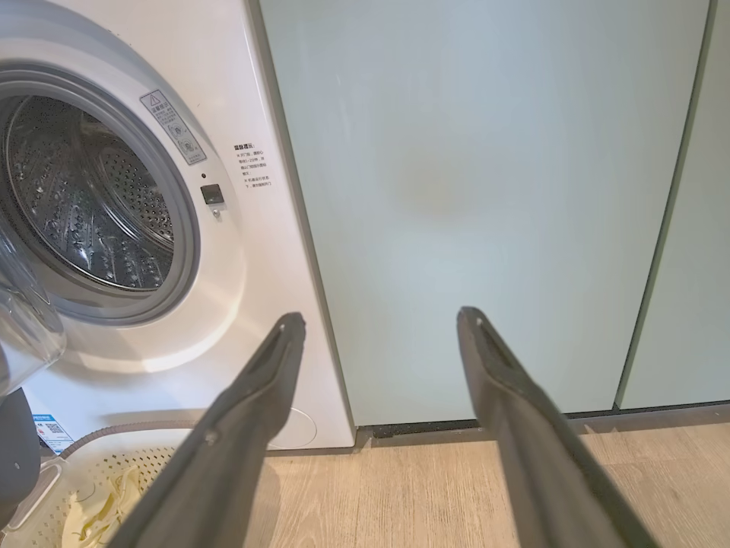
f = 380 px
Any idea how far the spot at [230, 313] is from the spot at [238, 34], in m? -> It comes to 0.333 m.
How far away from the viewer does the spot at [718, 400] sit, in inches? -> I'd say 21.5 in.
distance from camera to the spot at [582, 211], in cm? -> 41.2 cm from the camera.
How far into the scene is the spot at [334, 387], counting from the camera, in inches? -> About 22.0 in from the camera.
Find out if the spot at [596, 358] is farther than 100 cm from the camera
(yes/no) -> No
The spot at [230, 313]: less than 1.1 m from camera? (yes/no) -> Yes
